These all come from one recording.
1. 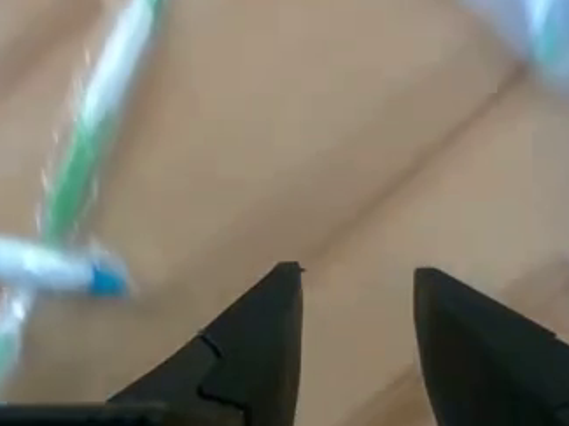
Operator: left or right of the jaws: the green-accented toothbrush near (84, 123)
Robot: Left
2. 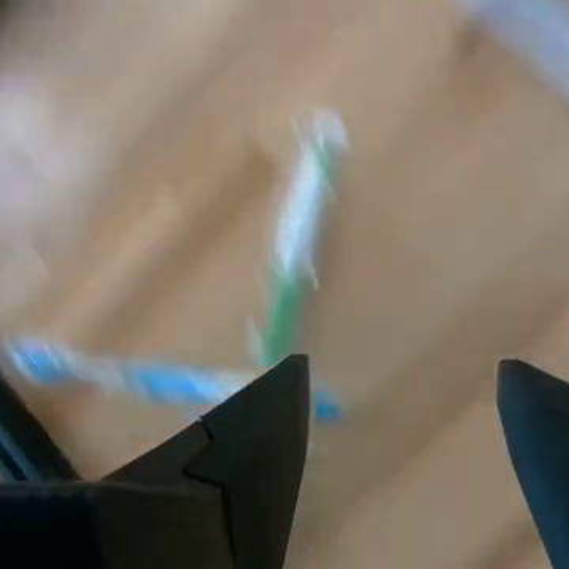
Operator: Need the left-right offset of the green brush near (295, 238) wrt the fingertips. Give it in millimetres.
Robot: 42 mm to the left
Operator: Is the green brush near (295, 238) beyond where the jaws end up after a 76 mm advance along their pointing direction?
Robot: Yes
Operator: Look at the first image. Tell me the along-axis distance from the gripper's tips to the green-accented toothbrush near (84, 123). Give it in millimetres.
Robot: 134 mm
